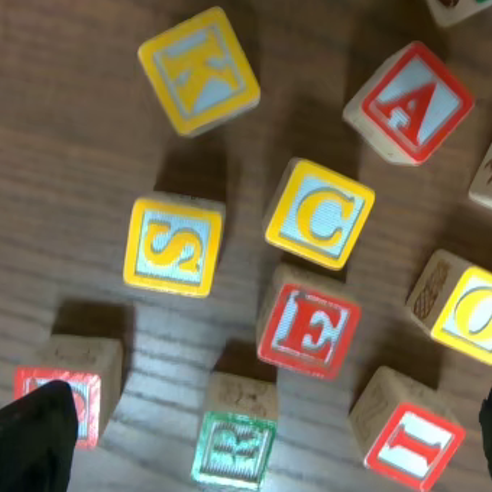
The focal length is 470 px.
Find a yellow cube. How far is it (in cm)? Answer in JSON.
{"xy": [193, 60], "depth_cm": 14.6}
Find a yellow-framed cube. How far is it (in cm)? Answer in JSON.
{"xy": [177, 222], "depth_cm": 15.7}
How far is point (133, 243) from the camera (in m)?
0.157
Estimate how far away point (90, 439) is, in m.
0.169
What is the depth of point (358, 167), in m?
0.186
